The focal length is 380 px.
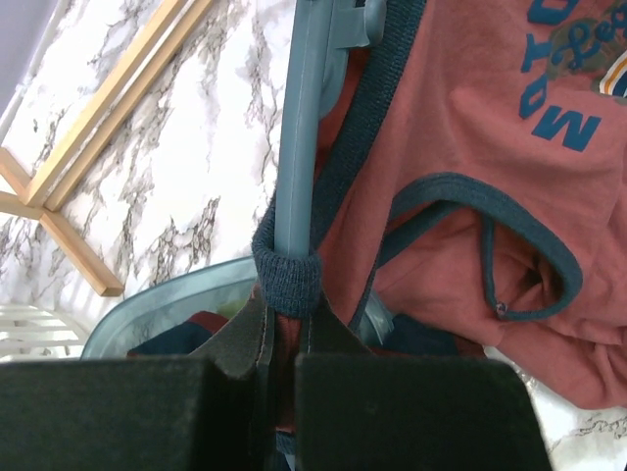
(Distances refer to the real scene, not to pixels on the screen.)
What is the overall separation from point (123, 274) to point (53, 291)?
95mm

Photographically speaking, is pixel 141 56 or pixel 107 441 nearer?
pixel 107 441

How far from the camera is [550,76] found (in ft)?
0.715

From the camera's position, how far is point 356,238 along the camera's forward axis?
0.149 metres

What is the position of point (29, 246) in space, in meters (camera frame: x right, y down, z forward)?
(-0.332, 0.008, 0.439)

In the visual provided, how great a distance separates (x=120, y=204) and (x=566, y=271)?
1.344 ft

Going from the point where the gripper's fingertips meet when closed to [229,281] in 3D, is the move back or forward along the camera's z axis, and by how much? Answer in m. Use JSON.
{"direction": "forward", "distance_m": 0.127}

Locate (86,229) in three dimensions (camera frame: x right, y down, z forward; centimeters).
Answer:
(-25.3, -1.2, 42.0)

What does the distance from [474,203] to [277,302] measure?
15.7cm

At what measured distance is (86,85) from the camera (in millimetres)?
459

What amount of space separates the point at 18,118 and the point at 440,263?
543 mm

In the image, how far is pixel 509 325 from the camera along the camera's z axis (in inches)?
10.04

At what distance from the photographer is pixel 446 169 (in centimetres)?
21.9

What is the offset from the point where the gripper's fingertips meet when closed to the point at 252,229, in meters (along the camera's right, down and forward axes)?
(-0.054, -0.029, 0.215)

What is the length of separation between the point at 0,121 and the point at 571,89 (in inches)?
24.53

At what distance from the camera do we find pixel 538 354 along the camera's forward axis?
0.853ft

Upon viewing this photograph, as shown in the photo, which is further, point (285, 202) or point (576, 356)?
point (576, 356)

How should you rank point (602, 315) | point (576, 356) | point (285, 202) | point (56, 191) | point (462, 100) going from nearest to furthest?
1. point (285, 202)
2. point (462, 100)
3. point (602, 315)
4. point (576, 356)
5. point (56, 191)

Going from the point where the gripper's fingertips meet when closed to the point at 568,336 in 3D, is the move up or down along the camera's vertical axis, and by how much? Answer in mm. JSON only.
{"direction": "down", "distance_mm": 45}

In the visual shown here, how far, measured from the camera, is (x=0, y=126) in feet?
1.606

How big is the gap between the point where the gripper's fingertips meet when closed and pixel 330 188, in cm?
4.2

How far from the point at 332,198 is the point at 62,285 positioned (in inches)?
16.04

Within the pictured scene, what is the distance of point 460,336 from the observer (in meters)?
0.260

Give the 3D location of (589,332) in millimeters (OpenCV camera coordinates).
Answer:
(172, 58, 239)

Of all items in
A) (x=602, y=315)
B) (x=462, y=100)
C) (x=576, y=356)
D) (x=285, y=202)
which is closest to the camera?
(x=285, y=202)

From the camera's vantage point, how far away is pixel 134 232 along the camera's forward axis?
1.318 ft

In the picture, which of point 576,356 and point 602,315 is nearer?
point 602,315
